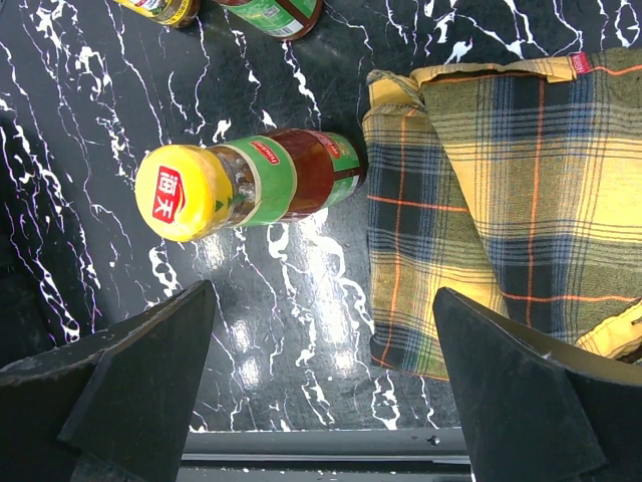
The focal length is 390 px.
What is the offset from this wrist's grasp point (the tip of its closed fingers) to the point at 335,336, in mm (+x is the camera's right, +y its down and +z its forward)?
(11, 60, 191)

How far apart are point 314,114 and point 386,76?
0.069 m

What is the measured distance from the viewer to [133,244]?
1.263 feet

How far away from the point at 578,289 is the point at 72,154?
1.456 feet

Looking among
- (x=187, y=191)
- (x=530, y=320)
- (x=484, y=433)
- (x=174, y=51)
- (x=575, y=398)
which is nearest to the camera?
(x=575, y=398)

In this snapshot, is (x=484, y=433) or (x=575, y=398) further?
(x=484, y=433)

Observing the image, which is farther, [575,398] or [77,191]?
[77,191]

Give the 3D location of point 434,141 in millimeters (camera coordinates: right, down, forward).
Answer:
(72, -68, 256)

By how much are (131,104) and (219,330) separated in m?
0.222

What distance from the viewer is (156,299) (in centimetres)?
39.2

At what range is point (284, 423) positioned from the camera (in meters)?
0.380

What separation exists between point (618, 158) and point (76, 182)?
1.454ft

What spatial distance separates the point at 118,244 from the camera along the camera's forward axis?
15.39 inches

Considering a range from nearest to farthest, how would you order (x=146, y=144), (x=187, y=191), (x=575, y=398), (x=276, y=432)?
(x=575, y=398) → (x=187, y=191) → (x=146, y=144) → (x=276, y=432)

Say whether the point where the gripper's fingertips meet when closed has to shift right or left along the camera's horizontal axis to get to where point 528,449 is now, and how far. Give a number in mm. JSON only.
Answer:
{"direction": "right", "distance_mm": 44}

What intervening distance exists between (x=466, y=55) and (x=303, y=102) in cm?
12.0

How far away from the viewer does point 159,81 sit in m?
0.335

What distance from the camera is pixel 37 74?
37.3 cm

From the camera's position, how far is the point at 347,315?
1.089ft

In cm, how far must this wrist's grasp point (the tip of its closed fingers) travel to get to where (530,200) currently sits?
15.1

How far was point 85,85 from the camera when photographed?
1.180 ft

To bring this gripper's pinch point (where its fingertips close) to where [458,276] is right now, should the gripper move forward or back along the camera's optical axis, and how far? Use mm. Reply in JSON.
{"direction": "forward", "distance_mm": 116}

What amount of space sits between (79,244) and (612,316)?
46.7 centimetres

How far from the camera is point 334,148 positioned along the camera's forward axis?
23.8 cm

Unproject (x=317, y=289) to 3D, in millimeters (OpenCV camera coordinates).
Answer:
(-6, 38, 335)

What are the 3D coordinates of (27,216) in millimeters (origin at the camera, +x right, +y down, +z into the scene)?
(-323, -31, 421)
